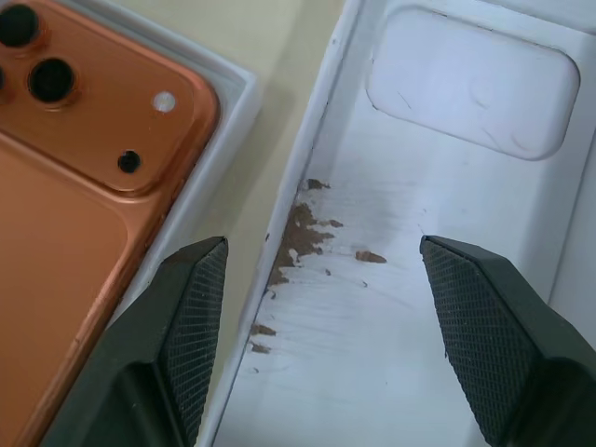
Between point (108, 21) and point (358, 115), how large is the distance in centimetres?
8.8

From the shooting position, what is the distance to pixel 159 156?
0.105m

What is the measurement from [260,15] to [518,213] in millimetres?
115

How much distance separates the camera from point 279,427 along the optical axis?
0.120 meters

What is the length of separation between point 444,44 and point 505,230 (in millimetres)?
69

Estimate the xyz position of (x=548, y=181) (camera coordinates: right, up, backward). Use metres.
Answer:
(0.089, 0.015, -0.127)

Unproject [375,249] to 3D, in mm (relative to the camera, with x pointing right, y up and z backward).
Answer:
(28, -9, -126)

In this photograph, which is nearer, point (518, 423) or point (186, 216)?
point (518, 423)

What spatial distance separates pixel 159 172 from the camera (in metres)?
0.104

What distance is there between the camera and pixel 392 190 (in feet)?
0.418

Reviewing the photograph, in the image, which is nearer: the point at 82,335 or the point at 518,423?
the point at 518,423

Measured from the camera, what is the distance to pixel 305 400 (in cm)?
12.2

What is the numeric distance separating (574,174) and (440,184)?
0.047 metres

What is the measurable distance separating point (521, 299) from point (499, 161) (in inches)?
3.01

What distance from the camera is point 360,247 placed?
0.414 feet

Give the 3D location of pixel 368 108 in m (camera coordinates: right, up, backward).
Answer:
(0.026, 0.040, -0.129)

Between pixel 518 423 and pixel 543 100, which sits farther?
pixel 543 100

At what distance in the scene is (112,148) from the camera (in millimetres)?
106

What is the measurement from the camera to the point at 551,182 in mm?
127

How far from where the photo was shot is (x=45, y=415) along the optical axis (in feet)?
0.312

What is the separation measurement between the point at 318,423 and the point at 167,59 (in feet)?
0.411
